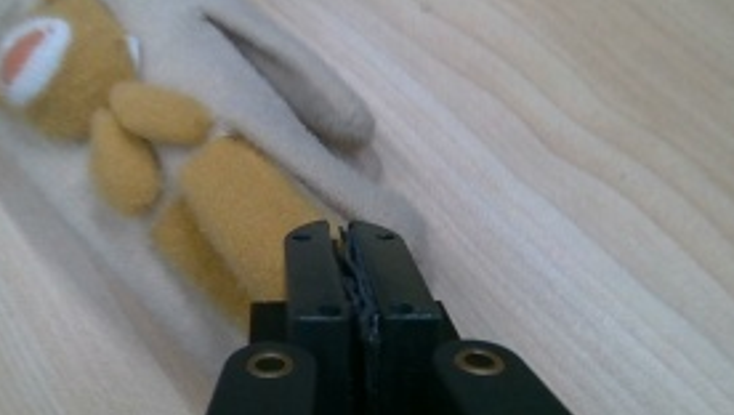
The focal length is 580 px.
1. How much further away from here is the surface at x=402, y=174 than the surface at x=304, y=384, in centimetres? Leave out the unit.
13.7
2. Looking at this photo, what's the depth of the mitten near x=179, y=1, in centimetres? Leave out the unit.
17.2
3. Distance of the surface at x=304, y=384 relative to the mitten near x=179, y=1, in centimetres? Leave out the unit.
14.4
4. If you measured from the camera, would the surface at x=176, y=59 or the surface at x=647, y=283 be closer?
surface at x=176, y=59
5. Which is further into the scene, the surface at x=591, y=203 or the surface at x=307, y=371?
surface at x=591, y=203
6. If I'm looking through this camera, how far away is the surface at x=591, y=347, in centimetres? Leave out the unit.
18.7
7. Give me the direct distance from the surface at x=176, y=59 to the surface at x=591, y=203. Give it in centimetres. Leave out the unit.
14.2
